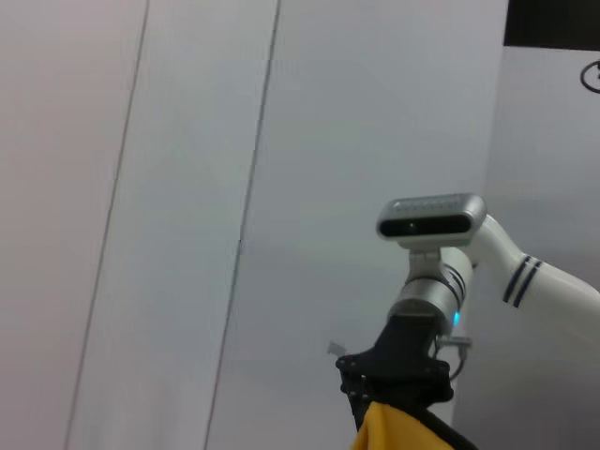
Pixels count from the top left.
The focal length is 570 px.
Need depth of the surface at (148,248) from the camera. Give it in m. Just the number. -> 0.685
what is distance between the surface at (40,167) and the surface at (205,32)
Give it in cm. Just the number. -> 32.9
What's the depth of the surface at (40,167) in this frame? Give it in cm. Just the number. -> 51.1
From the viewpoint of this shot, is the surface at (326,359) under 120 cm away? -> Yes.
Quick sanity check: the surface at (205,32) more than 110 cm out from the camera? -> No.
